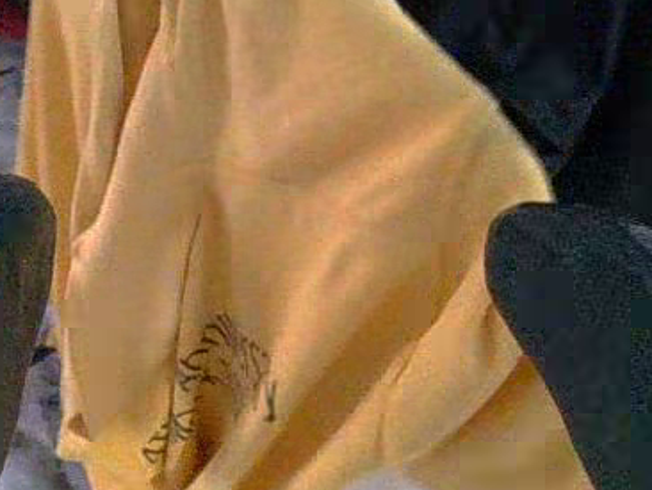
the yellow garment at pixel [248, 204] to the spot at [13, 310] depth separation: 23.2cm
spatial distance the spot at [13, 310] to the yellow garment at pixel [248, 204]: 23.4cm
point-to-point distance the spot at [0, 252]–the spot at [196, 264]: 26.0cm
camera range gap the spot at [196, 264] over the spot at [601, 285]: 25.1cm
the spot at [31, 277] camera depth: 8.6cm
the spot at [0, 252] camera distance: 7.6cm
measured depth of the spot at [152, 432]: 39.9cm
